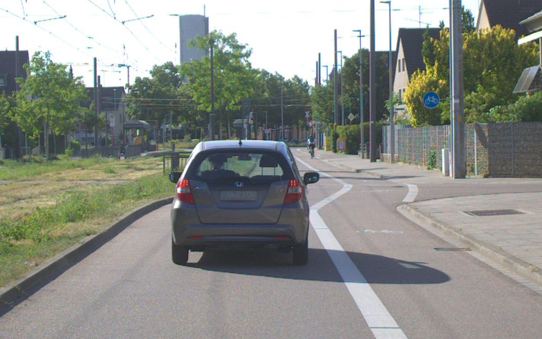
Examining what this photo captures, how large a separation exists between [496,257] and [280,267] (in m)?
3.35

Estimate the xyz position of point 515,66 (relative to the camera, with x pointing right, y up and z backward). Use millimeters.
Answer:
(12539, 5255, -79583)

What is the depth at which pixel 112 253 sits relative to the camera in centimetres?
2101

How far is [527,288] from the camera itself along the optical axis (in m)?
16.5

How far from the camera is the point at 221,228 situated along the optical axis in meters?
17.9

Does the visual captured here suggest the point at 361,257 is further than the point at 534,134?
No

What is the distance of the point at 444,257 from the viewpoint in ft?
67.6

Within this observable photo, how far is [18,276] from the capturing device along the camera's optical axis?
16362 millimetres

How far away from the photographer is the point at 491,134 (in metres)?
54.6

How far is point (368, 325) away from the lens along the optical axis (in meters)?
13.4

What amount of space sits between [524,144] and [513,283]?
35960 mm

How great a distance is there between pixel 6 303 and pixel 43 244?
276 inches

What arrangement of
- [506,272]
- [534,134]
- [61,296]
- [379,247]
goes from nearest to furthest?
[61,296] < [506,272] < [379,247] < [534,134]

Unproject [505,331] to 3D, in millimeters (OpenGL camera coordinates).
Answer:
(1959, -1343, -12946)

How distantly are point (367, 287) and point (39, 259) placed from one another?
13.6 feet

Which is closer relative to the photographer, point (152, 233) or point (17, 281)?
point (17, 281)

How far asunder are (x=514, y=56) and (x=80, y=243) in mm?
60596

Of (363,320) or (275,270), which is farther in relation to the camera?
(275,270)

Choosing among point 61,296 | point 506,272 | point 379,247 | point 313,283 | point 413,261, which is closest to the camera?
point 61,296

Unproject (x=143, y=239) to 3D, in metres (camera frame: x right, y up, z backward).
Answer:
(-1.97, -1.08, -23.95)

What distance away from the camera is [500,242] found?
21.9m

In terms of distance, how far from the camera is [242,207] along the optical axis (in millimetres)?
17830

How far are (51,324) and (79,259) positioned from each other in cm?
569
